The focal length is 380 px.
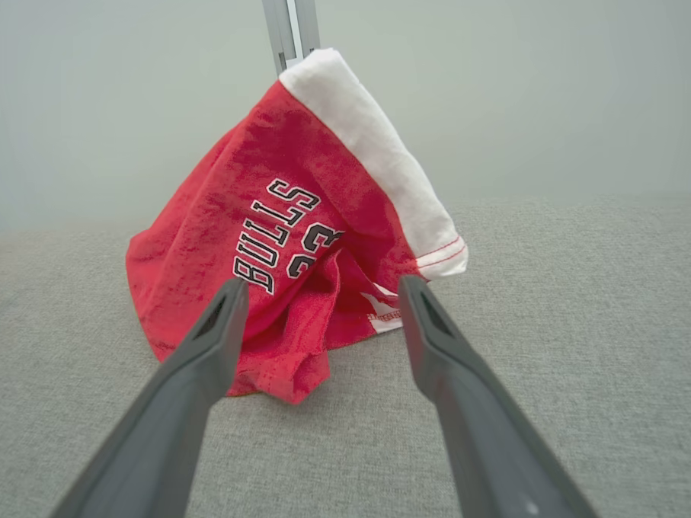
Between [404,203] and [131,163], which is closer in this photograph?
[404,203]

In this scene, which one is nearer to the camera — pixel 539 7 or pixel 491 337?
pixel 491 337

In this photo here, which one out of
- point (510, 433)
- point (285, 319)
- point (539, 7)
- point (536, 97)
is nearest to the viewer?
point (510, 433)

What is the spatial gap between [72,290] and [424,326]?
35.2cm

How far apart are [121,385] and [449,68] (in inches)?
24.31

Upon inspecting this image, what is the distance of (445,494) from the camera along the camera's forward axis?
162 mm

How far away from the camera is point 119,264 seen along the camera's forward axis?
0.348 m

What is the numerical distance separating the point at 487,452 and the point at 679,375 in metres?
0.199

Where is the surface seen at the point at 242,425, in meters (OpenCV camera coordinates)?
(-0.054, 0.088, 0.194)

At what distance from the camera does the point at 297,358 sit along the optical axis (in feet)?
0.560

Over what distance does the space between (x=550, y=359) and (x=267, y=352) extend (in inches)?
6.15

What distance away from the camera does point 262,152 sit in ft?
0.584

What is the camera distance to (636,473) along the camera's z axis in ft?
0.535

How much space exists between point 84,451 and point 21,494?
34 millimetres

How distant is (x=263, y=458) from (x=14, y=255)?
0.435 meters

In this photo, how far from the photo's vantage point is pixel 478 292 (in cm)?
26.2

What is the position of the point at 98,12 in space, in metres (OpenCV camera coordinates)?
(-0.432, -0.435, 0.607)

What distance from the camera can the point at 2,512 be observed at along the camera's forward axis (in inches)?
6.57

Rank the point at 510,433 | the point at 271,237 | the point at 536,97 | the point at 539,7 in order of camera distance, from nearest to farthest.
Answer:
the point at 510,433 → the point at 271,237 → the point at 539,7 → the point at 536,97

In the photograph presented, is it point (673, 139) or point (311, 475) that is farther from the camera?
point (673, 139)

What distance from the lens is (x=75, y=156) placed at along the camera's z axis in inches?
30.28

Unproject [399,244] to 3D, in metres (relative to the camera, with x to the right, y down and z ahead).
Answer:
(0.026, -0.007, 0.186)

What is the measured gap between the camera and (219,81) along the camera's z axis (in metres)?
0.652
